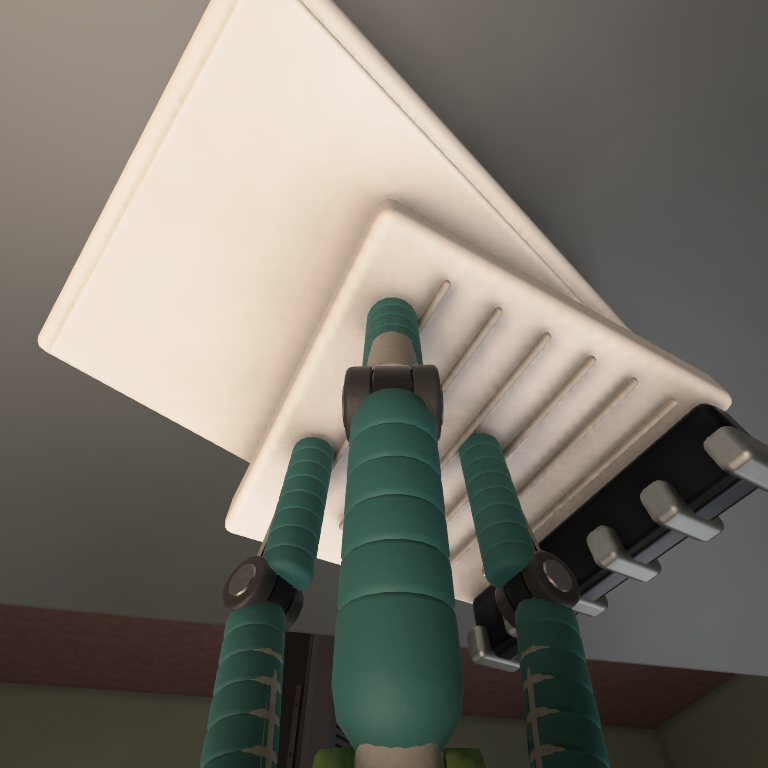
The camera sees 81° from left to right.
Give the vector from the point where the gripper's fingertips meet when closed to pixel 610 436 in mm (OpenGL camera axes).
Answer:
(73, -3, -17)

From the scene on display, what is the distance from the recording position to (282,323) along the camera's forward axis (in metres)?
0.14

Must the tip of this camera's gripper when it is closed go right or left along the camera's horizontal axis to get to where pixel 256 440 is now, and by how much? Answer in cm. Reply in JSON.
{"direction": "left", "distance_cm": 5.3}

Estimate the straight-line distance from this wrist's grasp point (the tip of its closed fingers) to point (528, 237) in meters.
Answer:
0.07

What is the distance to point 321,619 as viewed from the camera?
36.8 cm

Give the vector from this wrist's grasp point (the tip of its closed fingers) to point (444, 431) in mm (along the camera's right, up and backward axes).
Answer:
(17, -1, -16)

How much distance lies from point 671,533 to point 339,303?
122 millimetres

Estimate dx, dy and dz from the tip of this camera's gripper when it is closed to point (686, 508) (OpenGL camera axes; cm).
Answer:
(8.5, -2.2, 0.2)

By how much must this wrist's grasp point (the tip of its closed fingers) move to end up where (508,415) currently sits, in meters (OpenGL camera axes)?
(0.037, 0.005, -0.012)

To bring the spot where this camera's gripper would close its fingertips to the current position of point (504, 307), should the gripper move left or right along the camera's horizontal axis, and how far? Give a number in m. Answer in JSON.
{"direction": "right", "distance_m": 0.030}

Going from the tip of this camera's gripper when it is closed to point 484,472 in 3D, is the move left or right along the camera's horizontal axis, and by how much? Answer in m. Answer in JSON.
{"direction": "right", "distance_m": 0.026}

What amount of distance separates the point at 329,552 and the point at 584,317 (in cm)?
13.2

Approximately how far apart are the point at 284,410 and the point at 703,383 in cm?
13.3

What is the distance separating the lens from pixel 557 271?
0.14m

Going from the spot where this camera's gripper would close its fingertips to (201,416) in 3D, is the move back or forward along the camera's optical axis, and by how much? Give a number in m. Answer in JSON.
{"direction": "forward", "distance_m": 0.034}

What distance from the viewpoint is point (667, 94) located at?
0.16m

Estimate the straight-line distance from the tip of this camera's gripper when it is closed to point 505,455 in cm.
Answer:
4.2

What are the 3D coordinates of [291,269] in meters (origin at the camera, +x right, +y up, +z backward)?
(-0.028, 0.035, -0.134)

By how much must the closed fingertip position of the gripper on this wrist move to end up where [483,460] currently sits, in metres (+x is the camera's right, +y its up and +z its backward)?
(0.027, -0.008, -0.003)

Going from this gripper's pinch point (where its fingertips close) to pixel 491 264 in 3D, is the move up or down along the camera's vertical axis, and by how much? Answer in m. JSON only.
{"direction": "up", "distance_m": 0.047}
